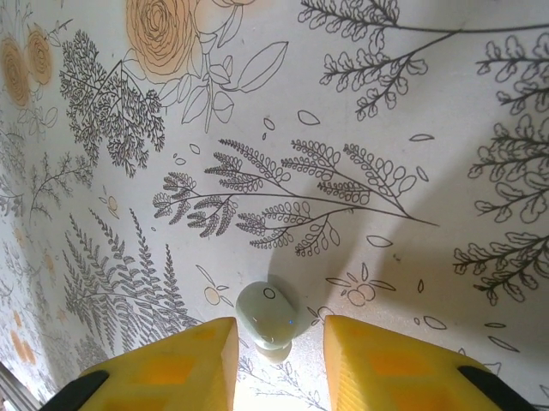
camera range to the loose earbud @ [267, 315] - 0.10 meters
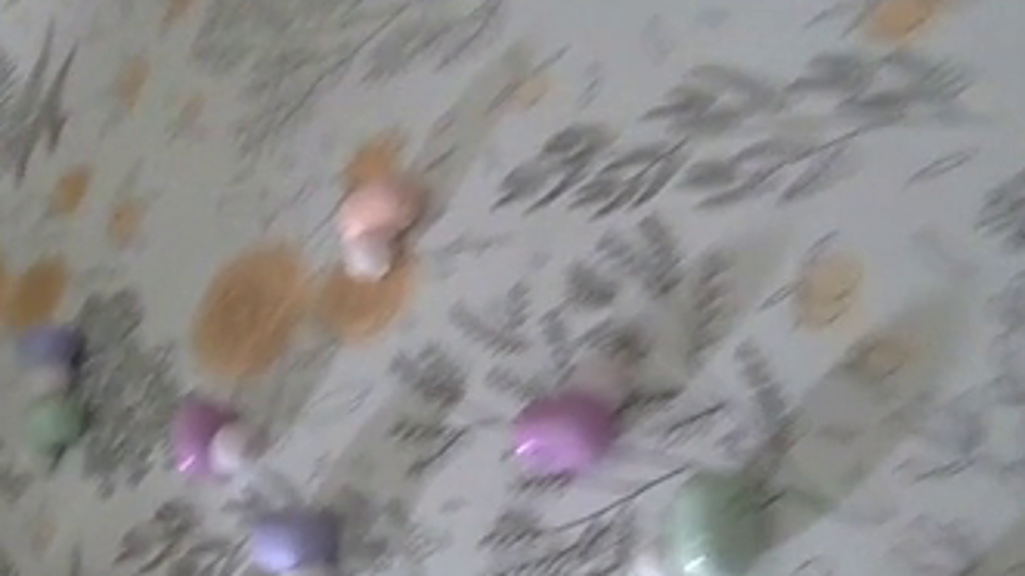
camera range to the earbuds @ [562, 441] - 0.24 meters
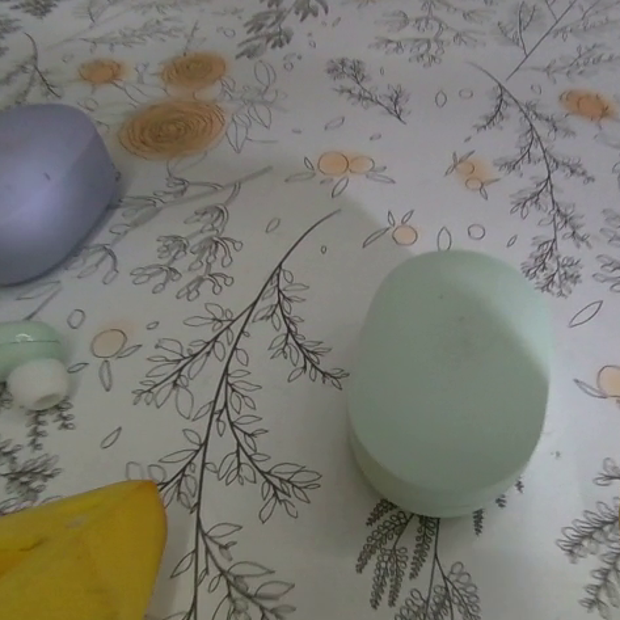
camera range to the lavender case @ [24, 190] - 0.13 meters
